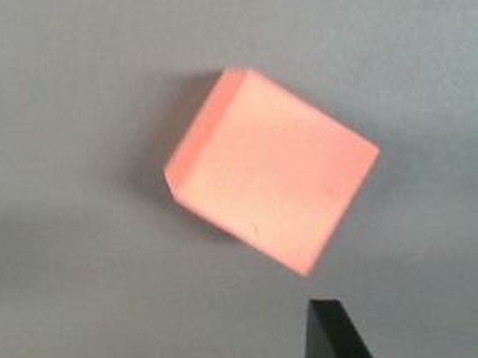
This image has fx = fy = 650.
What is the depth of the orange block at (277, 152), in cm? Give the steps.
Real size ≈ 5.9 cm
Edges: (230, 232), (307, 103)
Apparent size = √((307 - 230)² + (232 - 103)²) = 150 px
Distance from the camera = focal length · real size / apparent size = 650 · 5.9 / 150 = 25.6 cm
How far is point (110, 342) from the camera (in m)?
0.313
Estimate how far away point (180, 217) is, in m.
0.314
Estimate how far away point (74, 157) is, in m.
0.311
